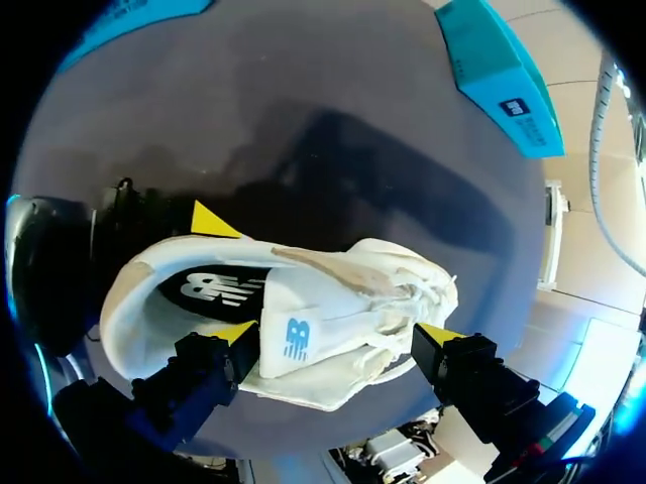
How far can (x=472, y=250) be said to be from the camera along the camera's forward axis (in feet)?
0.946

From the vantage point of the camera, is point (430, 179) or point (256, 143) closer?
point (256, 143)

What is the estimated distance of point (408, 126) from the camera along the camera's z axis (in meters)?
0.213

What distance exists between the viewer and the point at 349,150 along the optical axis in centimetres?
19.1

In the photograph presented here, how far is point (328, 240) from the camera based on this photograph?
0.196 meters

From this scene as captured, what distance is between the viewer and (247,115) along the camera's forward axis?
150mm

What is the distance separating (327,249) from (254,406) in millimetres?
208

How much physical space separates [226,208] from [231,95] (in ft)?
0.357

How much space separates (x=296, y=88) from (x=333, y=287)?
0.187m

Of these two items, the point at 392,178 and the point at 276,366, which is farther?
the point at 392,178

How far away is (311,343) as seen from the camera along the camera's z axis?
0.098 meters

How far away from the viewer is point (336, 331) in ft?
0.357

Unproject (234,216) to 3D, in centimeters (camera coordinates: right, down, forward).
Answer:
(-8.5, -2.6, 16.1)

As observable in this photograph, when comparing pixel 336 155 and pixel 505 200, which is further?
pixel 505 200

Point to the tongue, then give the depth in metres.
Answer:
(291, 339), 0.091 metres

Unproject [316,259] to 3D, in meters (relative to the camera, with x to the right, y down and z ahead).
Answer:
(-0.009, 0.005, 0.088)

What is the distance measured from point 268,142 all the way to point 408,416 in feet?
1.619

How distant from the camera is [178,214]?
14.1 cm
